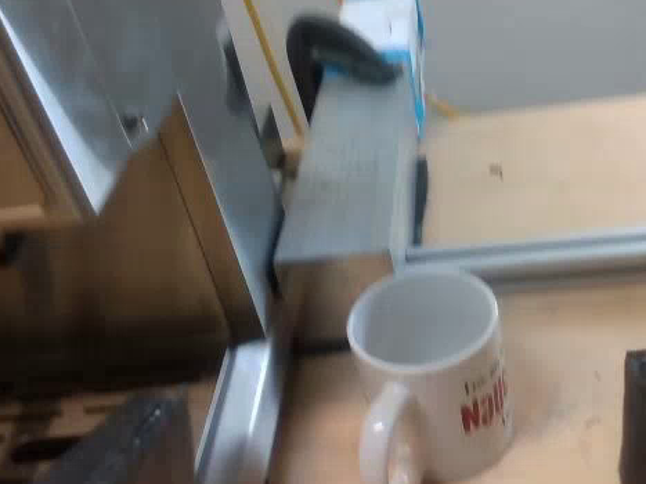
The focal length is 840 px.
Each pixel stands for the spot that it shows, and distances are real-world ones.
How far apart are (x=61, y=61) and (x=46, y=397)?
9.97 inches

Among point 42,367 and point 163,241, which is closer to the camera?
point 163,241

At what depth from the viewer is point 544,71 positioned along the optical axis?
4.132 ft

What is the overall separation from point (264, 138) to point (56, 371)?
306 mm

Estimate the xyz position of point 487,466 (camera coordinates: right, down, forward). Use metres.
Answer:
(0.092, 0.126, 0.469)

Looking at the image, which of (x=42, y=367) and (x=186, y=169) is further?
(x=42, y=367)

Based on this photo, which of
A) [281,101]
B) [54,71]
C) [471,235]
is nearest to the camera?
[54,71]

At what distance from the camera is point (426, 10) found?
1230mm

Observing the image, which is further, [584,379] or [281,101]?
[281,101]

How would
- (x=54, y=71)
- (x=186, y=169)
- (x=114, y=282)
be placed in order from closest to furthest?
(x=54, y=71) < (x=186, y=169) < (x=114, y=282)

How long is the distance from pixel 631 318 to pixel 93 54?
0.37 meters

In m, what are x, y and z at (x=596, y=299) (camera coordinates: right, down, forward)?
(0.185, 0.039, 0.562)

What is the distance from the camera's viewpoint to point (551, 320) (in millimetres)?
555

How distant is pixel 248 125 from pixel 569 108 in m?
0.36

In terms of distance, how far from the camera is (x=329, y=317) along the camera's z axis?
56.1cm

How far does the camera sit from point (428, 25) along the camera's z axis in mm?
1246

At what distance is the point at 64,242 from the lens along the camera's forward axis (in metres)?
0.50

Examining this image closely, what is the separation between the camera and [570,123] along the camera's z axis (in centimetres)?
75.2

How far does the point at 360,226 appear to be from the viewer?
55.3 centimetres

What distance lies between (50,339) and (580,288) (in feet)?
1.14

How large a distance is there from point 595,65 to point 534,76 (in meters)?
0.09

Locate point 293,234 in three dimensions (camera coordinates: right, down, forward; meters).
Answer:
(-0.019, -0.005, 0.559)

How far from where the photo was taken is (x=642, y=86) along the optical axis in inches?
49.20
